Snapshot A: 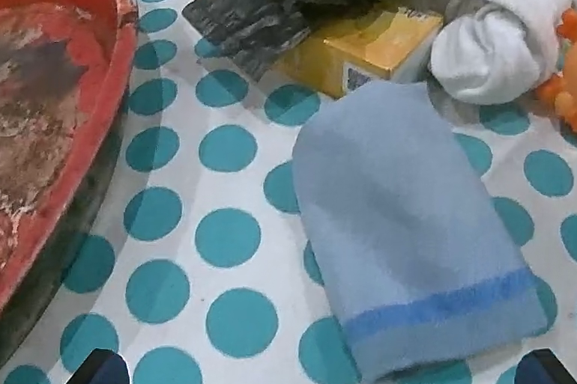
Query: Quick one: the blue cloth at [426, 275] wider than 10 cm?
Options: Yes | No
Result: No
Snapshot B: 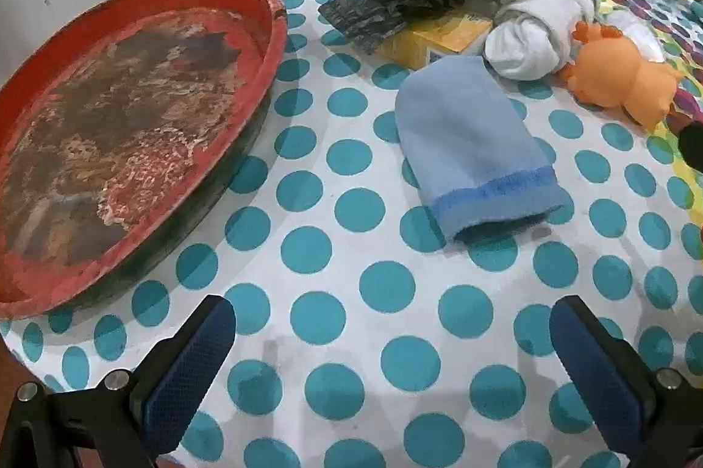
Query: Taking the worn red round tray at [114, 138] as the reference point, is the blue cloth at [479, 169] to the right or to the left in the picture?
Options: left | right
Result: right
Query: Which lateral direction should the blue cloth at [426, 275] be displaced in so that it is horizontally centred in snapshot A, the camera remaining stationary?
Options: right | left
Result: left
